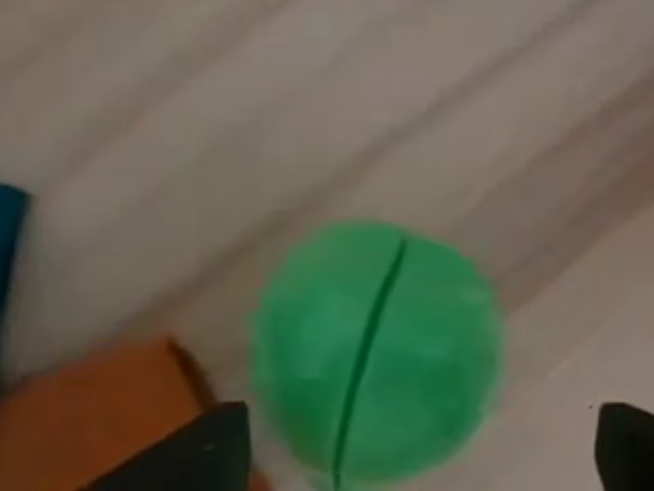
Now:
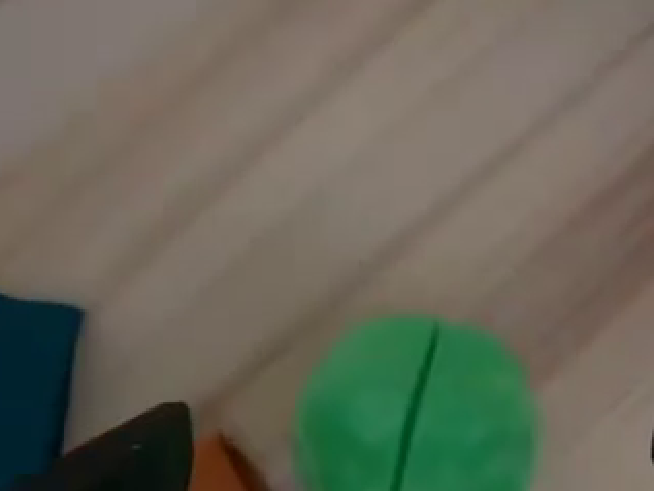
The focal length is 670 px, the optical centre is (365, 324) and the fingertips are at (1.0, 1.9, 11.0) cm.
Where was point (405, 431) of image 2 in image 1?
[367, 341]
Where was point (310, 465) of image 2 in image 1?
[264, 374]
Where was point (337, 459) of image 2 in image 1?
[295, 364]
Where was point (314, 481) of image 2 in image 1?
[267, 391]
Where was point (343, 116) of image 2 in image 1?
[320, 15]
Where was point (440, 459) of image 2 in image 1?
[398, 374]
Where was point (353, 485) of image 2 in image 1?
[307, 398]
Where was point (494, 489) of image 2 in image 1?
[451, 409]
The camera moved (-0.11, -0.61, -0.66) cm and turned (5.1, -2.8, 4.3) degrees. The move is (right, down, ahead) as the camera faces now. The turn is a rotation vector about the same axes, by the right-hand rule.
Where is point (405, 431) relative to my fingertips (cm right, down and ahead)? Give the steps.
In image 1: (367, 341)
Lens distortion: small
Corrected for the turn = (367, 341) rotated by (-5.1, 2.8, -4.3) degrees = (403, 400)
Disparity in y = 400 − 431 = -31 px
Pixels from centre = 400 − 324 = 76 px
Depth = (focal length × move down − pixels from centre × move ahead) ÷ disparity = (670 × (-0.61) − 76 × (-0.66)) ÷ (-31) = (-408.7 − (-50.16)) ÷ (-31) = -358.54 ÷ (-31) = 11.6 cm
Right of the camera = (x − centre x) × depth ÷ focal length = (405 − 365) × 11.6 ÷ 670 = 0.7 cm
Down from the camera = (y − centre y) × depth ÷ focal length = (431 − 324) × 11.6 ÷ 670 = 1.9 cm
From the fingertips = (right, down, depth) − fingertips = (0.7, 1.9, 11.6) − (1.0, 1.9, 11.0) = (-0.3, 0.0, 0.6) cm
Would the fingertips close on that exact spot? maybe
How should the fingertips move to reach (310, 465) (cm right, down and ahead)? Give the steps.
In image 1: (264, 374)
Lens distortion: small
Corrected for the turn = (264, 374) rotated by (-5.1, 2.8, -4.3) degrees = (303, 440)
Disparity in y = 440 − 465 = -25 px
Pixels from centre = 440 − 324 = 116 px
Depth = (focal length × move down − pixels from centre × move ahead) ÷ disparity = (670 × (-0.61) − 116 × (-0.66)) ÷ (-25) = (-408.7 − (-76.56)) ÷ (-25) = -332.14 ÷ (-25) = 13.3 cm
Right of the camera = (x − centre x) × depth ÷ focal length = (310 − 365) × 13.3 ÷ 670 = -1.1 cm
Down from the camera = (y − centre y) × depth ÷ focal length = (465 − 324) × 13.3 ÷ 670 = 2.8 cm
From the fingertips = (right, down, depth) − fingertips = (-1.1, 2.8, 13.3) − (1.0, 1.9, 11.0) = (-2.1, 0.9, 2.3) cm
Would the fingertips close on that exact spot? no
